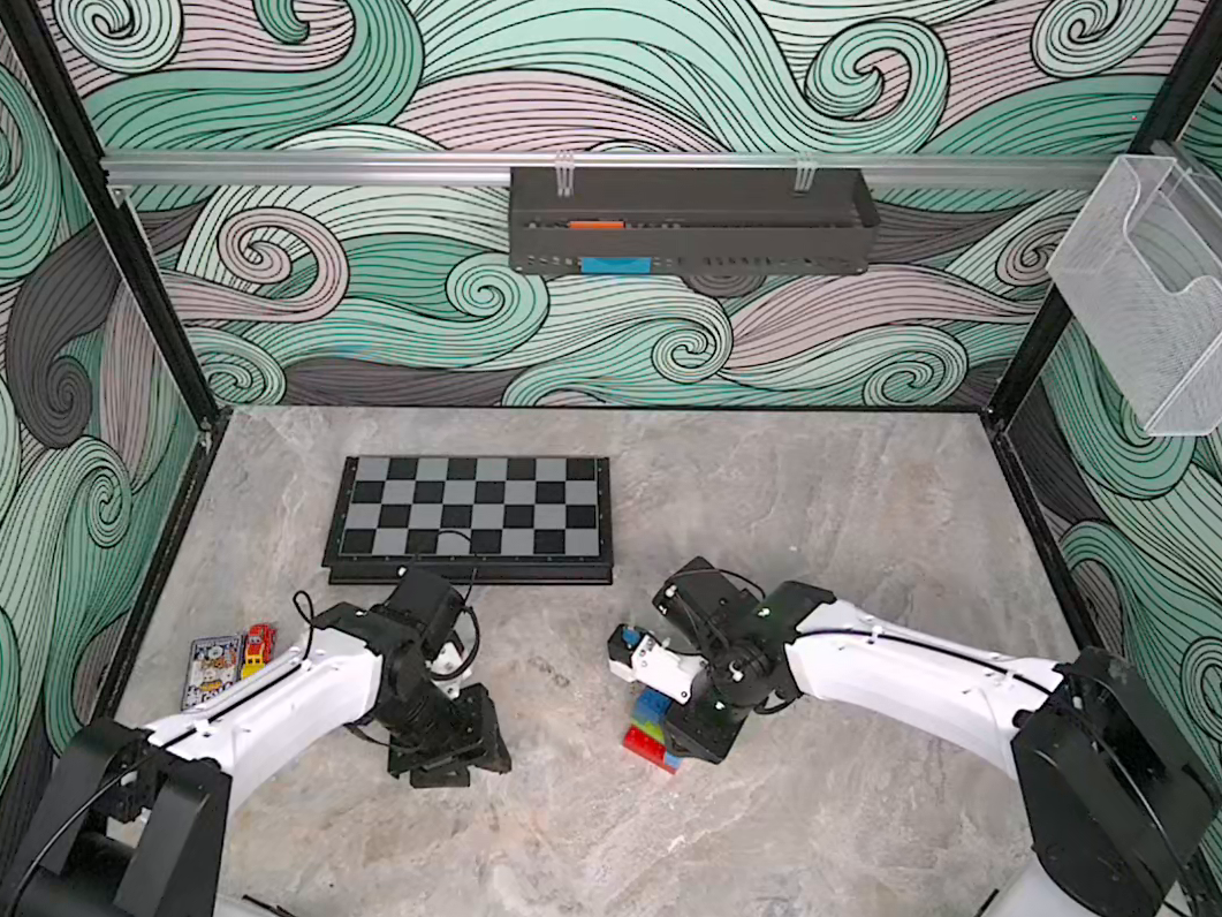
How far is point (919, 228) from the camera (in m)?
1.05
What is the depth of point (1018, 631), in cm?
100.1
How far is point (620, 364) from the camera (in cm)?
122.4
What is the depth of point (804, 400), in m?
1.26
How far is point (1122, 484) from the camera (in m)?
1.02
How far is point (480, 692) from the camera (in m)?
0.78
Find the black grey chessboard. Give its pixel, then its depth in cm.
(518, 520), 105.7 cm
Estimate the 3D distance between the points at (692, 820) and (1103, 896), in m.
0.44
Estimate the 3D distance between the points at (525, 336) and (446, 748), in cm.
62.0
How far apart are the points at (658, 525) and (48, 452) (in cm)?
71.8
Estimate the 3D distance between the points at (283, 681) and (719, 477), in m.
0.74
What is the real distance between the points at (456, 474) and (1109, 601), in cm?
84.0
